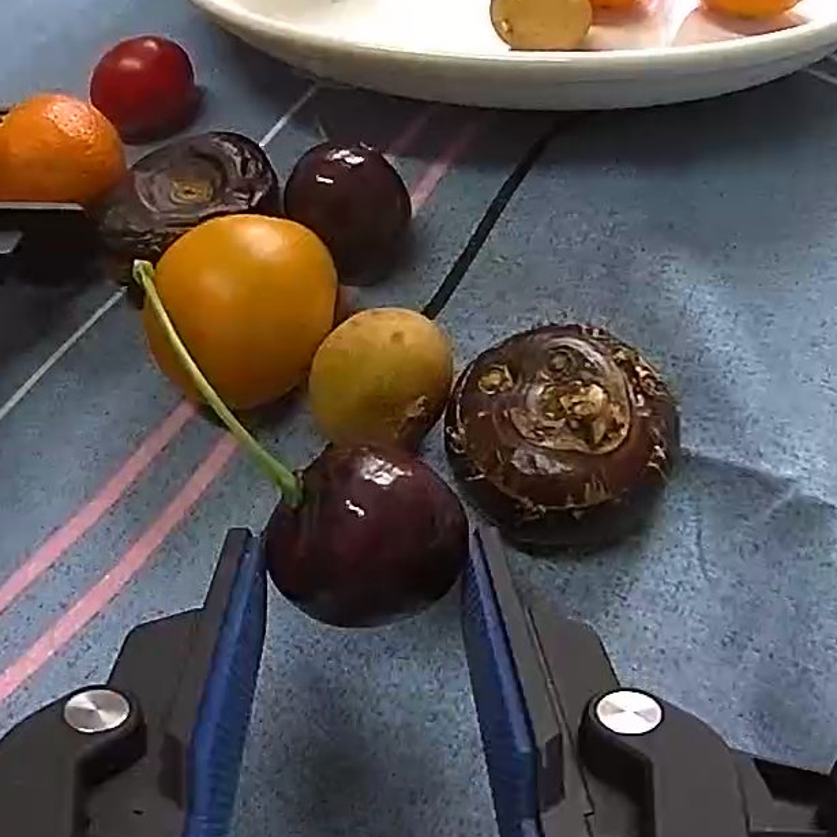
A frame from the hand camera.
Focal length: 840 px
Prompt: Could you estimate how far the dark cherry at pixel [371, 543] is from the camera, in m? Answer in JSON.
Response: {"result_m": 0.111}

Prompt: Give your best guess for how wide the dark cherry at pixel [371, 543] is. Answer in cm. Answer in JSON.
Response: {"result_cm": 2.9}

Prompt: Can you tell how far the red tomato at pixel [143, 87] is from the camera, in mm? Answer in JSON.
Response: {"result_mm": 227}

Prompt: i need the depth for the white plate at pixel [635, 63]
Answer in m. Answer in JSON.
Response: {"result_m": 0.170}

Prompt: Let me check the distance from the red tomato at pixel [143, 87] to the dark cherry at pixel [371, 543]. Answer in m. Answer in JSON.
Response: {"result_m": 0.165}

